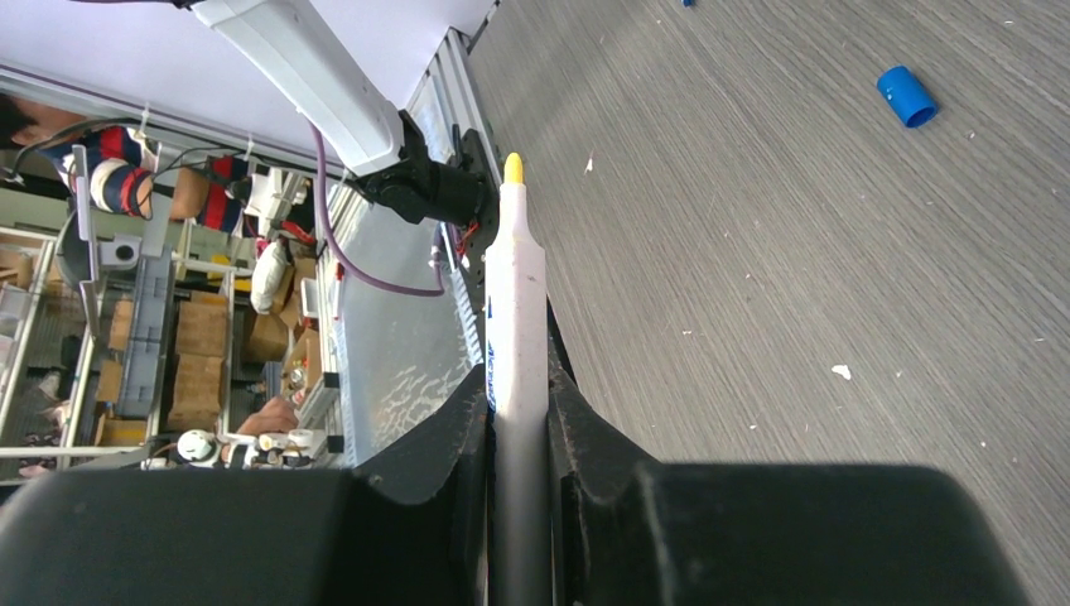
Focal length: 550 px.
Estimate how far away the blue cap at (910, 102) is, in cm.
28.8
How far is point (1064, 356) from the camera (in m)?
0.227
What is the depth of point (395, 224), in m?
0.834
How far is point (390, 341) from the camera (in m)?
0.780
